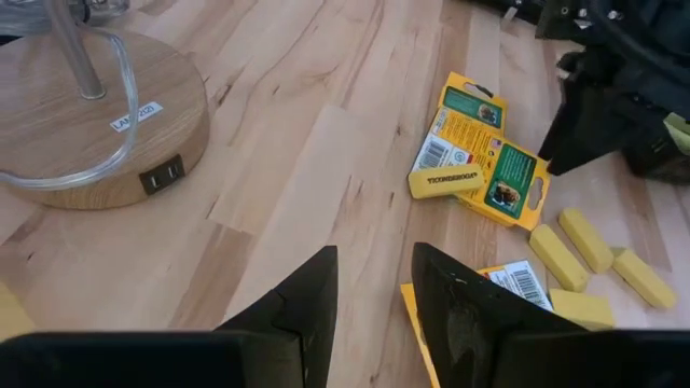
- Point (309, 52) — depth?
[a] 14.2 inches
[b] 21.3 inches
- a
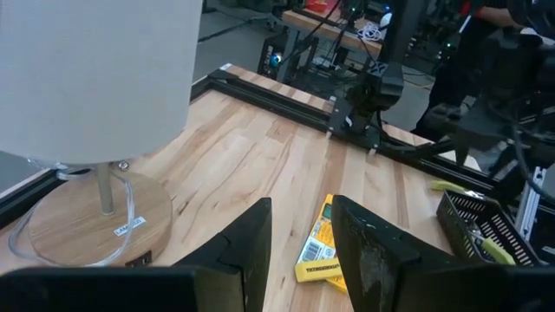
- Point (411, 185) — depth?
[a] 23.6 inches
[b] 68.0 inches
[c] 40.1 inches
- a
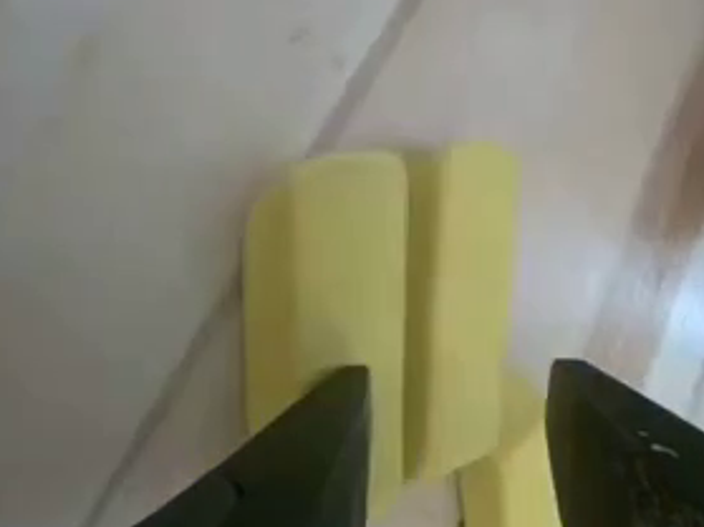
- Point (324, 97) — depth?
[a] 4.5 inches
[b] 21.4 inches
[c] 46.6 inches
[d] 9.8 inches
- a
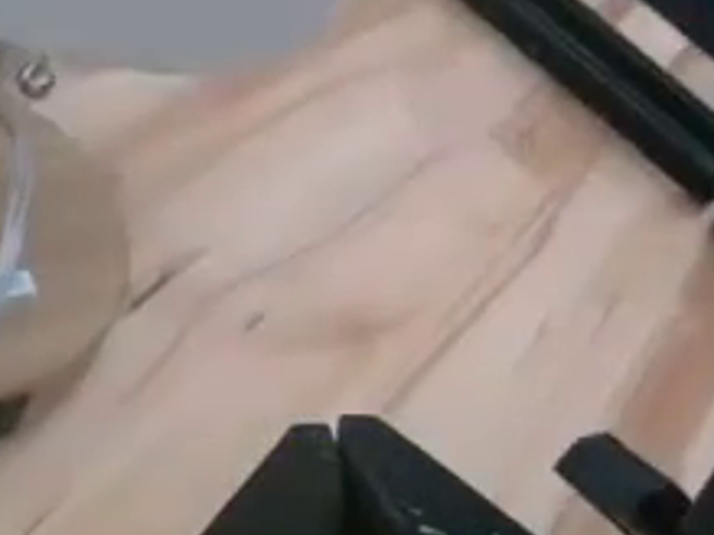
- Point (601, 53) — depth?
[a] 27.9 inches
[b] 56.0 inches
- a
